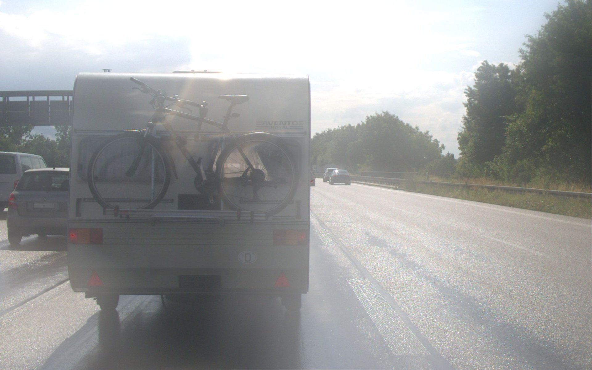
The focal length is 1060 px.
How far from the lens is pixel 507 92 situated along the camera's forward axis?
233ft

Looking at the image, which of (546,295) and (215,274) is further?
(546,295)

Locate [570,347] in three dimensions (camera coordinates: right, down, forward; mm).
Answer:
(2368, 1413, 9062)

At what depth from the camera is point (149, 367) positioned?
338 inches

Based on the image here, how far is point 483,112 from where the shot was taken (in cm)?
7168

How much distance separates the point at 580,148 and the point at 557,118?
6.55m

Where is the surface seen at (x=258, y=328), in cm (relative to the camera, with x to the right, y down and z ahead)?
(-32, 133, 957)

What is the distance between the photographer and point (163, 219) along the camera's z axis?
28.7 feet

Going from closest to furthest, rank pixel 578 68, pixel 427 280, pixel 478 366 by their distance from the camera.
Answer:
1. pixel 478 366
2. pixel 427 280
3. pixel 578 68

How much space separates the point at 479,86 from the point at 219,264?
2582 inches

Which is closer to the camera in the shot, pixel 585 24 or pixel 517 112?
pixel 585 24

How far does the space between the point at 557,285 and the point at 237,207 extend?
264 inches

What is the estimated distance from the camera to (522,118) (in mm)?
60253

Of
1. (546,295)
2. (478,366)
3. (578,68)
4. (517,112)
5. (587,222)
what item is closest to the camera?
(478,366)

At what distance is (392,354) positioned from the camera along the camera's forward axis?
8739 mm

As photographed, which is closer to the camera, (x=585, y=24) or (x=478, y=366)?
(x=478, y=366)

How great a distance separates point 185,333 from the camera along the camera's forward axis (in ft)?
30.9

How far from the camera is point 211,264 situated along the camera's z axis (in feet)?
30.3

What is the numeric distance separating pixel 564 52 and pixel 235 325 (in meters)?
41.2

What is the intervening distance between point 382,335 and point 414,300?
269 centimetres

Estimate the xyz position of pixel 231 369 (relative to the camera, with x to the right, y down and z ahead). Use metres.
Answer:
(-0.48, 1.44, 8.17)

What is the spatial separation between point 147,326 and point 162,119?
6.37 feet

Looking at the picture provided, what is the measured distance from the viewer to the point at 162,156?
8.94 m
